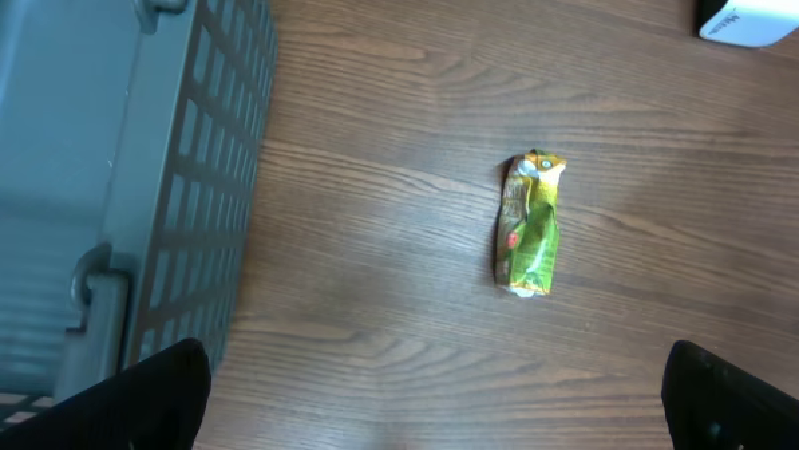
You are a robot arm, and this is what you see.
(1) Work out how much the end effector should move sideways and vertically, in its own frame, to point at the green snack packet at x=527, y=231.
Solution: right by 8.7 centimetres, then down by 11.8 centimetres
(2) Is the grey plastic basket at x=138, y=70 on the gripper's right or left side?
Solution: left
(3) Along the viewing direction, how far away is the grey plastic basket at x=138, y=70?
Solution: around 17.7 centimetres
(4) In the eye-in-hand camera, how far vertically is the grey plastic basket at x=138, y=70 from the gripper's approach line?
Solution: up by 4.6 centimetres
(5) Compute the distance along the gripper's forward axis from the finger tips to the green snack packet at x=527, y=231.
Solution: around 27.4 centimetres
